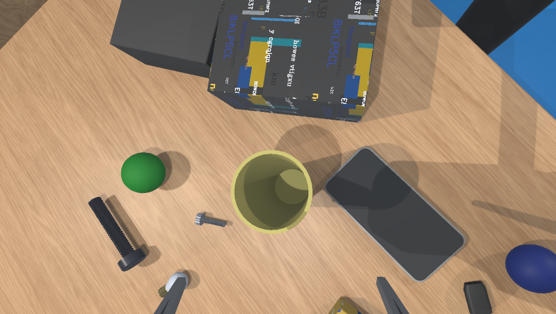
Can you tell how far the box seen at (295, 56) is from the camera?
27.4 cm.
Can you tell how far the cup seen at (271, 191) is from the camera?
33.4 cm.
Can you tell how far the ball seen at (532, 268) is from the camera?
26.2 cm.
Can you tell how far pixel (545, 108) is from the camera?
82.8 cm.
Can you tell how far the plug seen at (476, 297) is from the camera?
29.6 cm.
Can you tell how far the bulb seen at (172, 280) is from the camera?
34.8 cm.
